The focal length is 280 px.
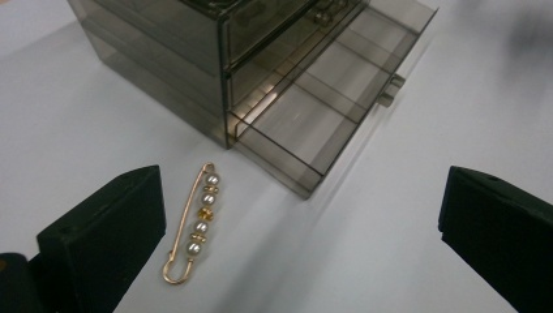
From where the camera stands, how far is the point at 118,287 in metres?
0.07

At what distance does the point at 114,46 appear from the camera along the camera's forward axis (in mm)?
191

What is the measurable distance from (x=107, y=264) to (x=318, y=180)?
0.12m

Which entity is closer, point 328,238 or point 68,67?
point 328,238

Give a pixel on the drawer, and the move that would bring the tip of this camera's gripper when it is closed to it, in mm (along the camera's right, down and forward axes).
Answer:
[326, 110], offset (31, -45, 115)

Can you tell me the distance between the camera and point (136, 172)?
79mm

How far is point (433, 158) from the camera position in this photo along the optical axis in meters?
0.22

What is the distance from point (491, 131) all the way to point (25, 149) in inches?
13.98

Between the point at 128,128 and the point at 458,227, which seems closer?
the point at 458,227

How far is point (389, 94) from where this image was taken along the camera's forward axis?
0.22m

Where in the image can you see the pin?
[200,226]

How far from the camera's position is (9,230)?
162 millimetres

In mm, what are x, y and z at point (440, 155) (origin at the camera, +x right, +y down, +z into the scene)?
(129, -1, 222)

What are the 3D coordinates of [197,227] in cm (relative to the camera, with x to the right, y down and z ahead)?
(-4.6, 4.1, 16.5)

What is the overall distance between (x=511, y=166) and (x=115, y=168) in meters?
0.30

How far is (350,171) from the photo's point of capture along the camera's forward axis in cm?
20.6

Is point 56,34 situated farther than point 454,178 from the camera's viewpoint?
Yes

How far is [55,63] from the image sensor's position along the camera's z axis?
0.22m

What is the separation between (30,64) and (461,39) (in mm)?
398
